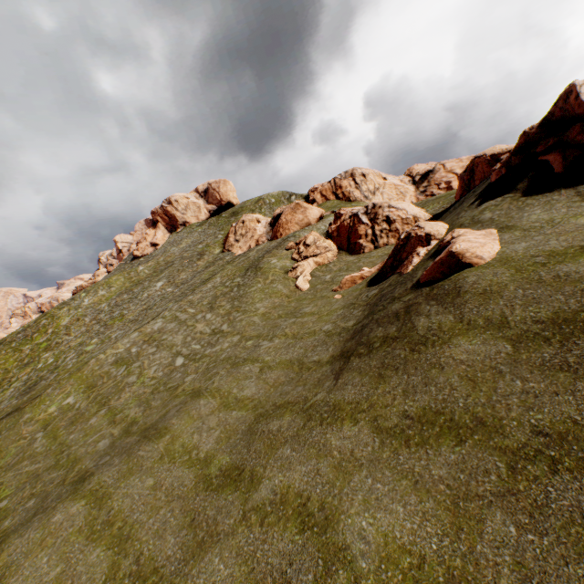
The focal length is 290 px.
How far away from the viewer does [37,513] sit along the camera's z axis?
1234 cm

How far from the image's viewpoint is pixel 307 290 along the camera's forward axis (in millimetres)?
28625

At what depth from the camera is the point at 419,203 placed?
176 ft

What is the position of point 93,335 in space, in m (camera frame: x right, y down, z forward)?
(-29.35, 6.41, 43.19)

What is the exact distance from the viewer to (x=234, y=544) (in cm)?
768

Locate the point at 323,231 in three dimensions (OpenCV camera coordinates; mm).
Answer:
(4670, -9001, 43312)

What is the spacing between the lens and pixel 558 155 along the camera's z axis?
48.5 ft

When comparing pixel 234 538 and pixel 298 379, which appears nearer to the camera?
pixel 234 538

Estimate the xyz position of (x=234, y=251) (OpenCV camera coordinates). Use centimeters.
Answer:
(-1077, -755, 5428)

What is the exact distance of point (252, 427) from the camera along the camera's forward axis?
39.7ft

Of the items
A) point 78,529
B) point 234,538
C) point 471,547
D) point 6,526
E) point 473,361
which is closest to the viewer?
point 471,547

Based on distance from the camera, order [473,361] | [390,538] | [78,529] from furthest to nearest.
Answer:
1. [78,529]
2. [473,361]
3. [390,538]

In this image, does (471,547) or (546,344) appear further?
(546,344)

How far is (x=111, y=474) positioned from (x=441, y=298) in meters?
15.7

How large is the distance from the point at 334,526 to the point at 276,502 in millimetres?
1944

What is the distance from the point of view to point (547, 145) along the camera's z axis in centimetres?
1614

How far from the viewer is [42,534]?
1059 centimetres

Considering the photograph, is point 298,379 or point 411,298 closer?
point 411,298

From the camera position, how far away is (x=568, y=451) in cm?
590

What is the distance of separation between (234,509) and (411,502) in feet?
16.7

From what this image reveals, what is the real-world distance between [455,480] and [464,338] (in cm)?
439

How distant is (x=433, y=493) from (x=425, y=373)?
3.48 m

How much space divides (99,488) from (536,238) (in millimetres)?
20288
